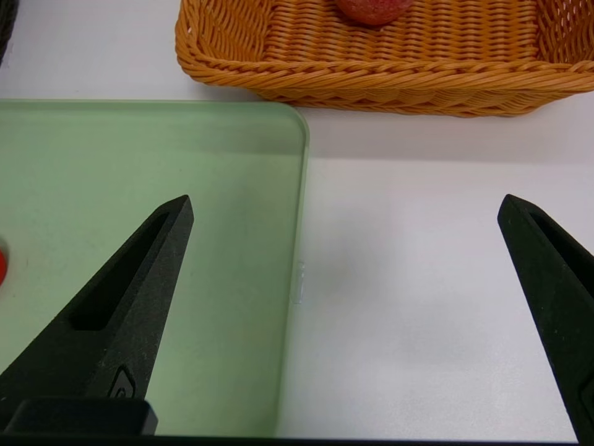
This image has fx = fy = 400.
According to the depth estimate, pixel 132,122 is 35.9 cm from the camera.
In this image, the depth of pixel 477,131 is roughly 31.5 cm.
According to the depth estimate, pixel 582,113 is 30.8 cm from the camera.
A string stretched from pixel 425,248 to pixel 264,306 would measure 12.5 cm.
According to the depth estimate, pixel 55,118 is 37.2 cm from the camera.
